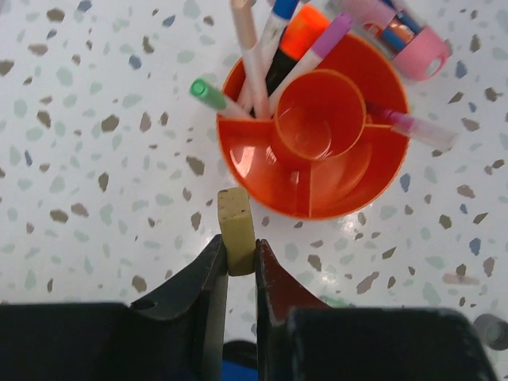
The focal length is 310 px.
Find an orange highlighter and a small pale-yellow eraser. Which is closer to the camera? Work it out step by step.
Orange highlighter: at (298, 36), depth ≈ 22.3 cm
Small pale-yellow eraser: at (235, 225), depth ≈ 12.4 cm
Comparison: 12.4 < 22.3
Answer: small pale-yellow eraser
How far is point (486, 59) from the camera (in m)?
0.33
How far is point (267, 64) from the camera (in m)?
0.24
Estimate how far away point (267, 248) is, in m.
0.13
